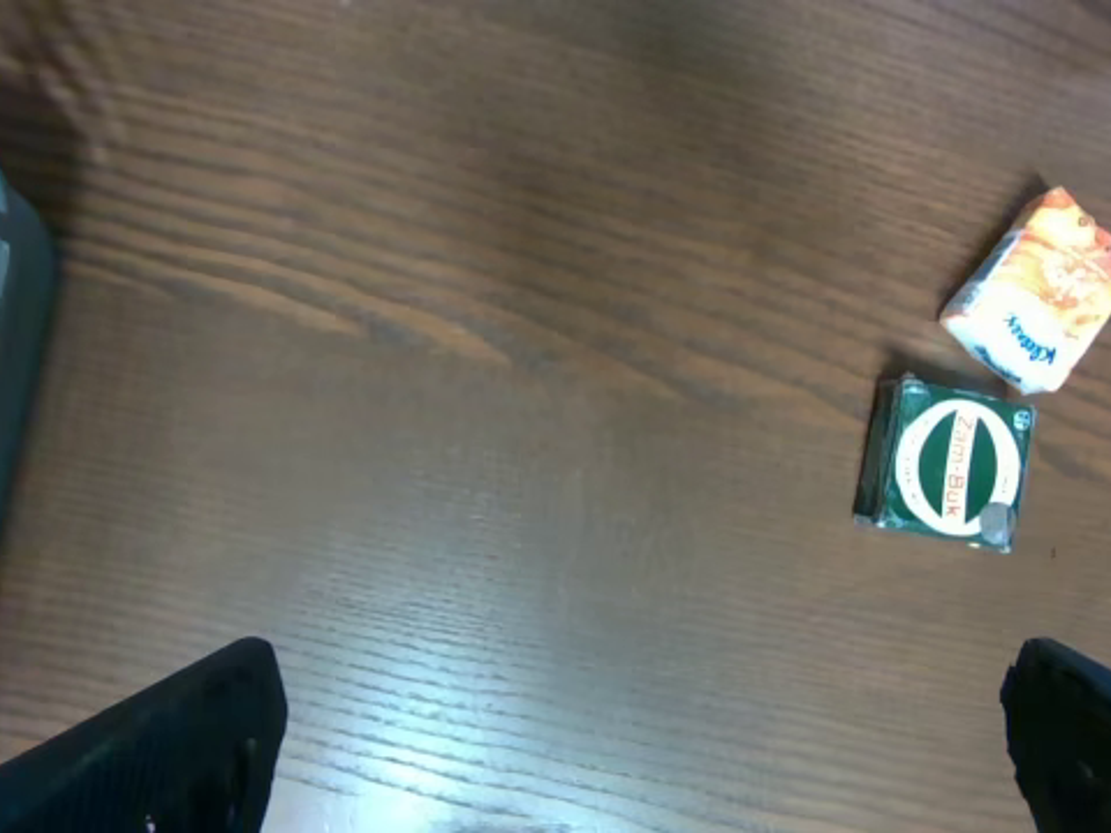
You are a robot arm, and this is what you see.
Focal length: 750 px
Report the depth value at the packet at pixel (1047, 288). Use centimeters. It's about 31.6 centimeters away.
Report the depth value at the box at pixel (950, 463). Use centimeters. It's about 31.0 centimeters away.
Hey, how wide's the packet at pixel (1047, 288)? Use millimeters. About 76 millimeters, judging by the image.
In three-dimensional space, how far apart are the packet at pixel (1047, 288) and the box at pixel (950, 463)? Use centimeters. ~8.6 centimeters
